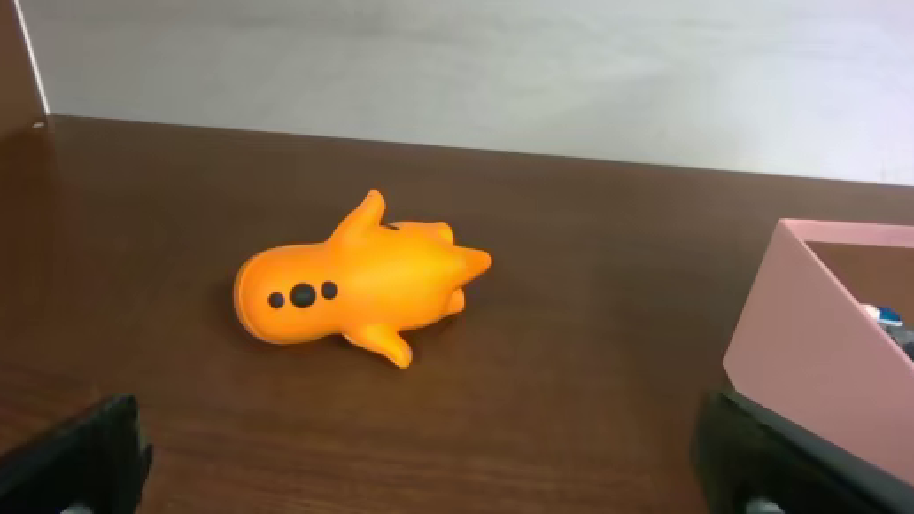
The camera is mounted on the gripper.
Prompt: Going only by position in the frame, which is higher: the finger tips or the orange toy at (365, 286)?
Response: the orange toy at (365, 286)

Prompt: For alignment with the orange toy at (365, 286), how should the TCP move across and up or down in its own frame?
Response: left: 0.034 metres; down: 0.107 metres

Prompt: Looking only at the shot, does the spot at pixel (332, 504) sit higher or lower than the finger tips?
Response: lower

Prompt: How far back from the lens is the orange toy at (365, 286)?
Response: about 0.328 metres

